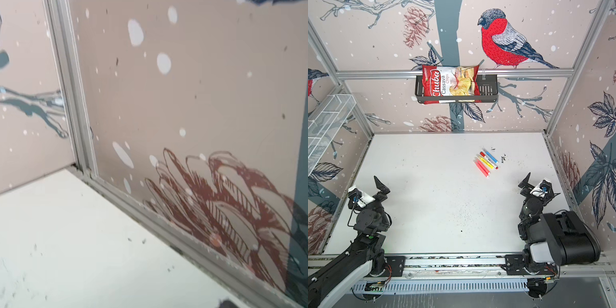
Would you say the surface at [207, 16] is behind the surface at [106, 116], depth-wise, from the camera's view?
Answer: No
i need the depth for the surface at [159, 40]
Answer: 338 mm
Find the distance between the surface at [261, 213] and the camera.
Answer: 323 mm
